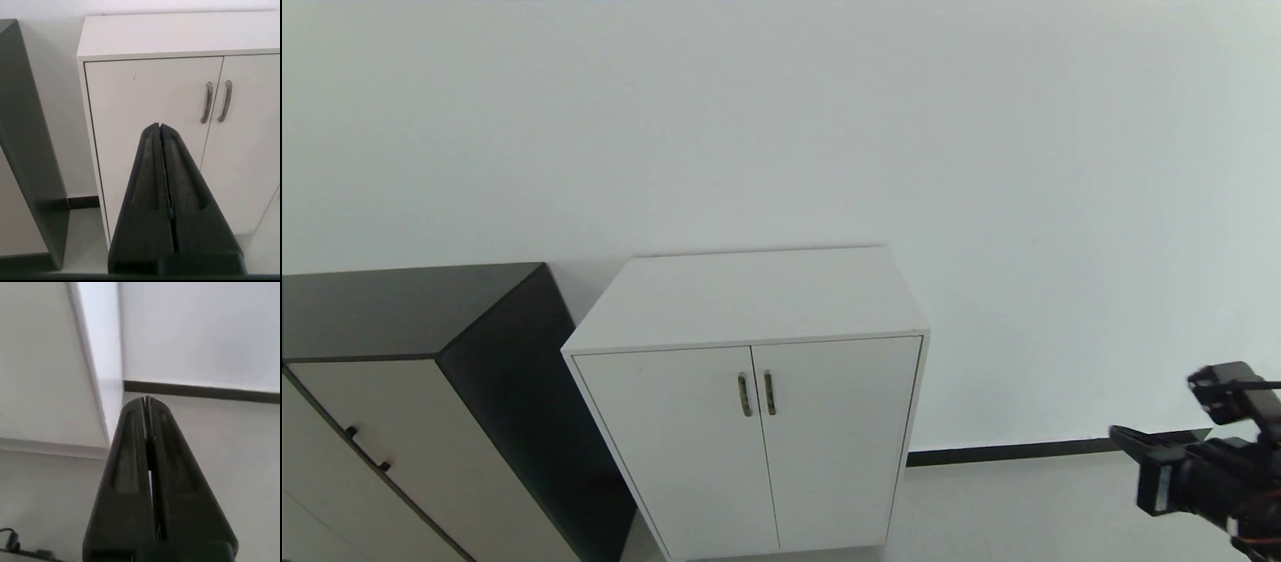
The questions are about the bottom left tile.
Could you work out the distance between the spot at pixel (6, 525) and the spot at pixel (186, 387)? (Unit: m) 0.754 metres
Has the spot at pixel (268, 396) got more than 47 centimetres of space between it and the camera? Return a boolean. true
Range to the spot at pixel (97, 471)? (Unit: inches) 36.1 inches
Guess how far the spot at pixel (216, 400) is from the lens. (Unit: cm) 99.9 centimetres
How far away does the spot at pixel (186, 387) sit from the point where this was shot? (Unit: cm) 99.6 centimetres
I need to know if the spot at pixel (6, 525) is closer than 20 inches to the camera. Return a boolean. false
